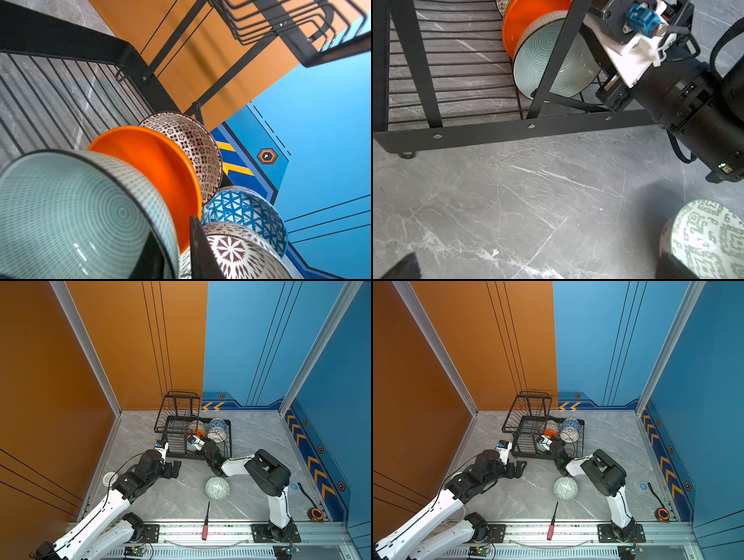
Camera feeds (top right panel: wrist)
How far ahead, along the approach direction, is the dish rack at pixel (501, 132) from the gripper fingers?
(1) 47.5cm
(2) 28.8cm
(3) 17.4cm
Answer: (3) 17.4cm
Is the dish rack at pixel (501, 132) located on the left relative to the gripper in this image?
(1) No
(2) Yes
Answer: (2) Yes
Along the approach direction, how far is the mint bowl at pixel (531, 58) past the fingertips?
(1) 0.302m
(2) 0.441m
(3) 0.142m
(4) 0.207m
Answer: (4) 0.207m
